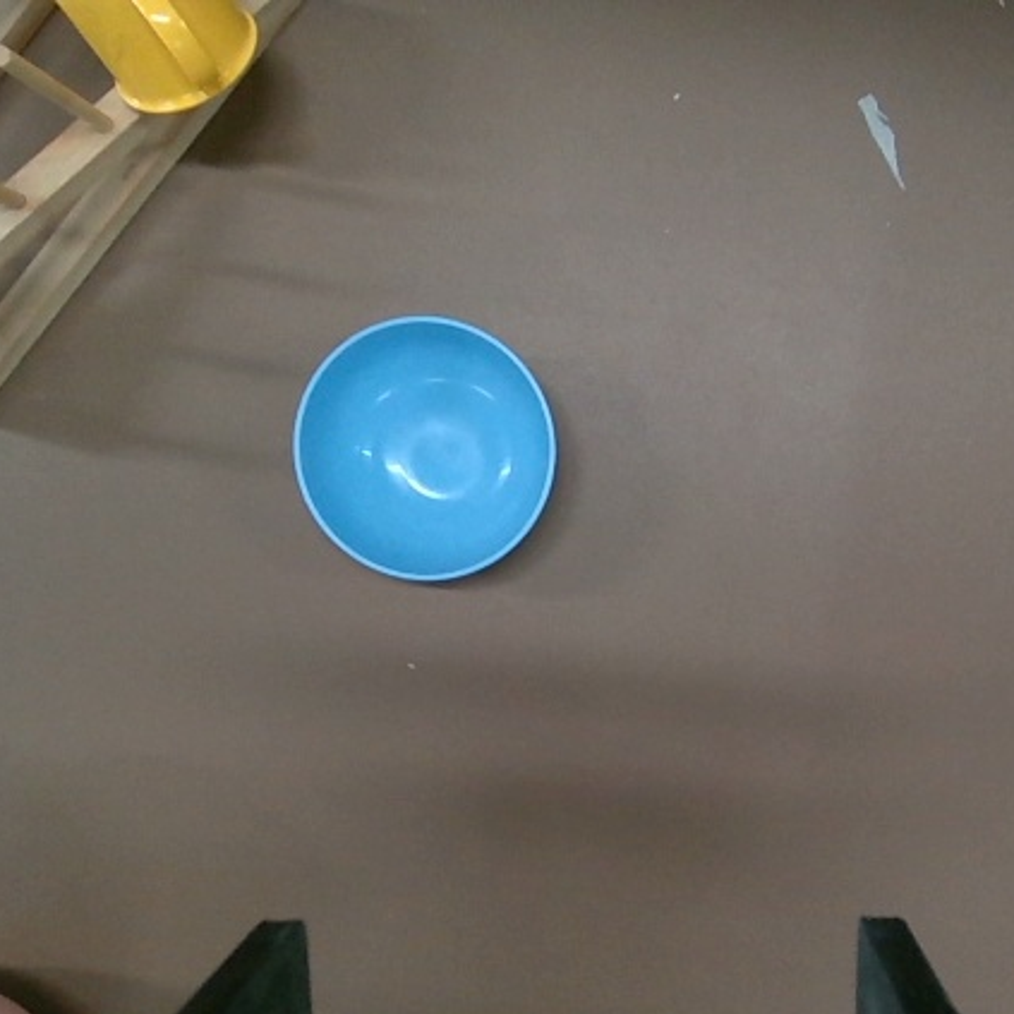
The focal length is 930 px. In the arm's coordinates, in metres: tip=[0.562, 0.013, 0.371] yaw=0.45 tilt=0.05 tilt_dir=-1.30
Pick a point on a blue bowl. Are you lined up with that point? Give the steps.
Blue bowl: pixel (423, 442)
Where the gripper would land: (633, 606)
Gap right in the image ≈ -0.114 m
Gap up in the image ≈ 0.096 m
Image right, in the arm's axes = (cos(yaw), sin(yaw)) = (cos(0.45), sin(0.45)) = (0.900, 0.435)
Image up, in the arm's axes = (-sin(yaw), cos(yaw)) = (-0.435, 0.900)
Move = gap right · image right + gap up · image up = -0.114 · (0.900, 0.435) + 0.096 · (-0.435, 0.900) = (-0.144, 0.037) m
Target = tip + move = (0.562, 0.013) + (-0.144, 0.037) = (0.418, 0.050) m
Length of the move = √((-0.144)² + 0.037²) = 0.149 m
Lined up (within 0.02 m)? 0.149 ≥ 0.02, so no
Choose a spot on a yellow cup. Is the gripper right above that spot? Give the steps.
Yellow cup: pixel (171, 53)
Where the gripper would land: (633, 606)
Gap right in the image ≈ -0.197 m
Gap up in the image ≈ 0.267 m
Image right, in the arm's axes = (cos(yaw), sin(yaw)) = (cos(0.45), sin(0.45)) = (0.900, 0.435)
Image up, in the arm's axes = (-sin(yaw), cos(yaw)) = (-0.435, 0.900)
Move = gap right · image right + gap up · image up = -0.197 · (0.900, 0.435) + 0.267 · (-0.435, 0.900) = (-0.293, 0.155) m
Target = tip + move = (0.562, 0.013) + (-0.293, 0.155) = (0.269, 0.168) m
Length of the move = √((-0.293)² + 0.155²) = 0.331 m
Lined up (within 0.02 m)? 0.331 ≥ 0.02, so no
